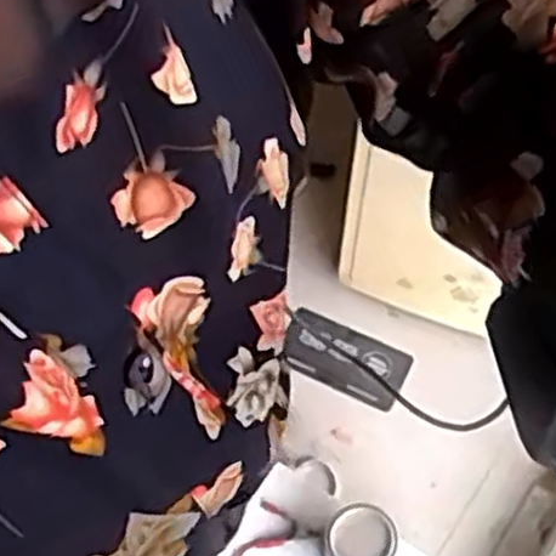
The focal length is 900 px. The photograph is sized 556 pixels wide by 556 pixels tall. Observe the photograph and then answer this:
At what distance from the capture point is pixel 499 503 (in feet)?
4.883

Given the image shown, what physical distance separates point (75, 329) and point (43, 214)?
0.033 m

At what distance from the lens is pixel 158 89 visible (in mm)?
238

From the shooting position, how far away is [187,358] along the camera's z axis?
0.285 m

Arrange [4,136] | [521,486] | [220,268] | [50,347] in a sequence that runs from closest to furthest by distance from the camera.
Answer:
1. [4,136]
2. [50,347]
3. [220,268]
4. [521,486]

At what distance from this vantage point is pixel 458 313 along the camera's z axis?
1.543 metres

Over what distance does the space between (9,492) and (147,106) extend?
107 mm

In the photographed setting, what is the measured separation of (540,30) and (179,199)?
142 mm

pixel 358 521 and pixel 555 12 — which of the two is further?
pixel 358 521

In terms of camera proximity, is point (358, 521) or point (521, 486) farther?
point (521, 486)

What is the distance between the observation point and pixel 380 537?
1185 millimetres

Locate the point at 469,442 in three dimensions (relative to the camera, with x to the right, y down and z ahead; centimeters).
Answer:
(32.7, 28.1, 153.3)

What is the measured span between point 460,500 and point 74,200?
4.436ft

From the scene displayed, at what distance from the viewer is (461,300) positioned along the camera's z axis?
4.971 feet

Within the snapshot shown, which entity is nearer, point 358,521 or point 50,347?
point 50,347

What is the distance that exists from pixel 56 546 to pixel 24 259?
0.081 meters

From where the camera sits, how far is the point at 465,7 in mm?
310

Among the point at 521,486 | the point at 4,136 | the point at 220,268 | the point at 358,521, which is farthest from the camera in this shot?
the point at 521,486

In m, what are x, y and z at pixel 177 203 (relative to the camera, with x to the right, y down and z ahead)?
(-0.029, -0.022, 0.263)

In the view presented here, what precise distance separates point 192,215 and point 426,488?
4.309ft

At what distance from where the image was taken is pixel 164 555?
292 millimetres

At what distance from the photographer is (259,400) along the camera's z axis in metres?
0.307

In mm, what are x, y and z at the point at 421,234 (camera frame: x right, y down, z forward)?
(237, -71, 1482)
